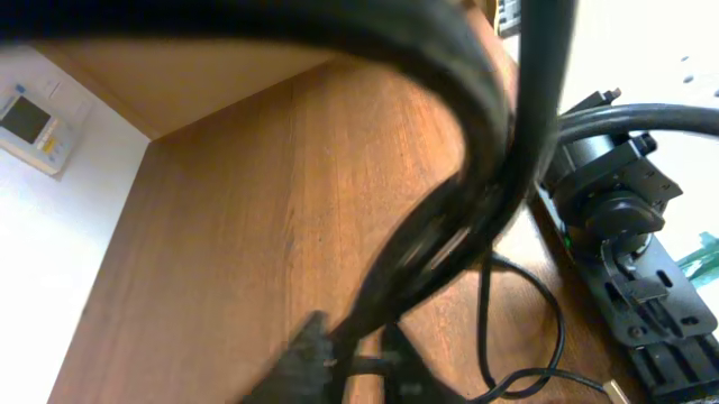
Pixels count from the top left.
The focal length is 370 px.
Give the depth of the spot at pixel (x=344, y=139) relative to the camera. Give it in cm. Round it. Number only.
61

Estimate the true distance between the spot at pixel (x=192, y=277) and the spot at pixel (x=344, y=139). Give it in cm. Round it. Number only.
33

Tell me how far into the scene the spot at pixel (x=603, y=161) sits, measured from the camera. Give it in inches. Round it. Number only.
9

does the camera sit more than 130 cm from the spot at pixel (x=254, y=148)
No

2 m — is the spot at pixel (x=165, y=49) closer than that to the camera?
Yes

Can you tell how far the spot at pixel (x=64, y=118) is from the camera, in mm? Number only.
703

